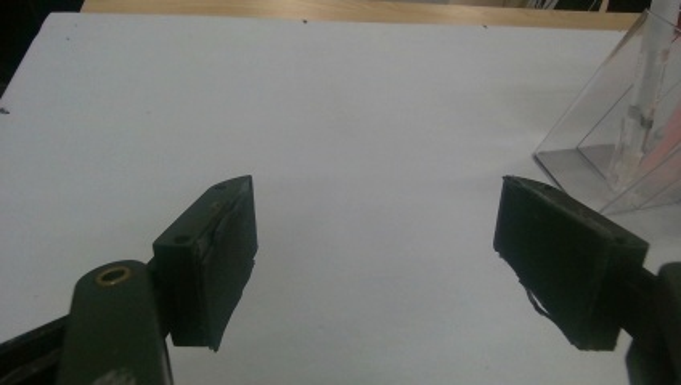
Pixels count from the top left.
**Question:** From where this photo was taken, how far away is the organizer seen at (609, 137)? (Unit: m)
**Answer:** 0.211

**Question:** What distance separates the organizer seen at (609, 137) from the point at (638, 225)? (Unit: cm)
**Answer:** 6.1

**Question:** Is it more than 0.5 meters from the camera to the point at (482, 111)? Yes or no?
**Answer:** No.

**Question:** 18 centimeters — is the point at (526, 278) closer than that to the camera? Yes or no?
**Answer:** Yes.

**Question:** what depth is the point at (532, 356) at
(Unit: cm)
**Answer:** 15.6

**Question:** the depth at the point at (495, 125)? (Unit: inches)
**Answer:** 10.5

